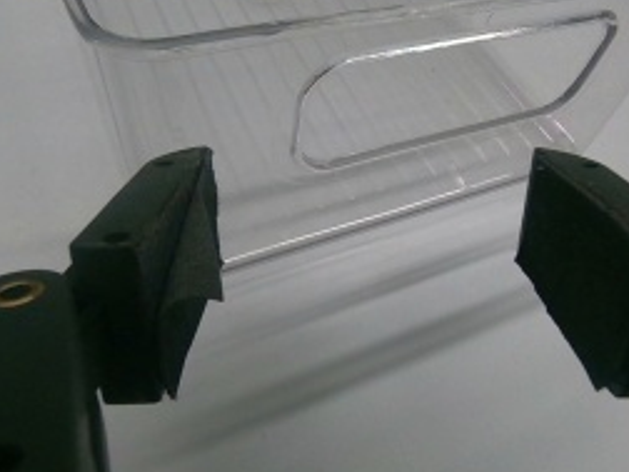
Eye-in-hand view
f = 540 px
**If I drew a straight line from the spot at 445,345 to the spot at 597,128, how long would it be? Measure in cm. Tell me briefly.**
Looks like 10 cm.

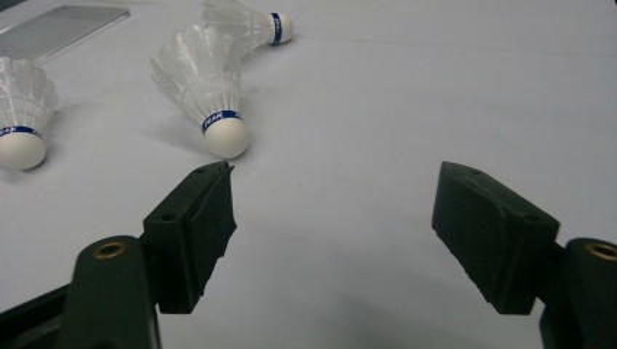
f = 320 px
**If I drew a straight line from the shuttlecock at 207,87 to the spot at 501,133, how long would it be? Measure in cm. Tell me briefly.**
Looks like 18 cm.

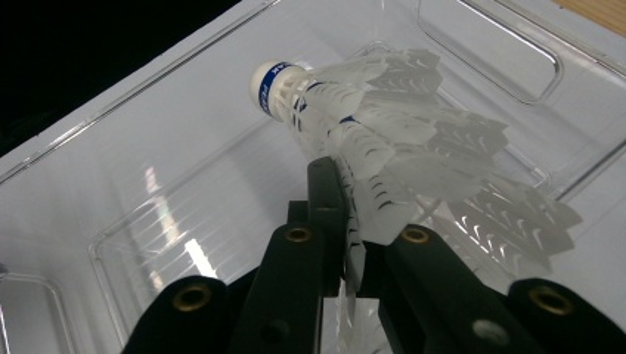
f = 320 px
**If I drew a straight line from the spot at 468,52 to the spot at 129,65, how long would it be? Measure in cm. Tell me briefly.**
Looks like 28 cm.

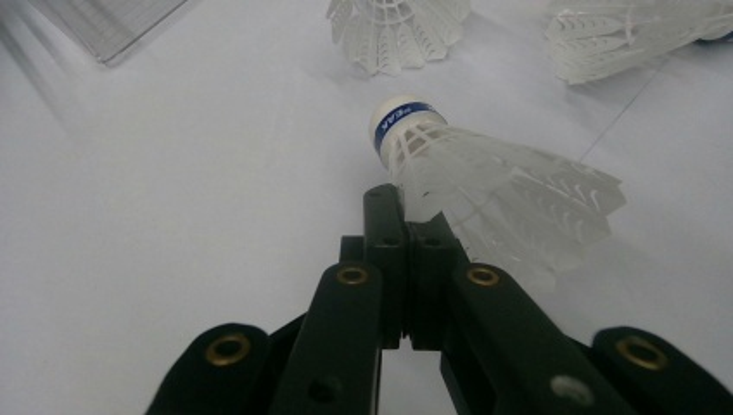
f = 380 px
**If I drew a straight line from the shuttlecock at 484,184 to the spot at 296,23, how long would it be? Measure in cm. Tell me briefly.**
Looks like 16 cm.

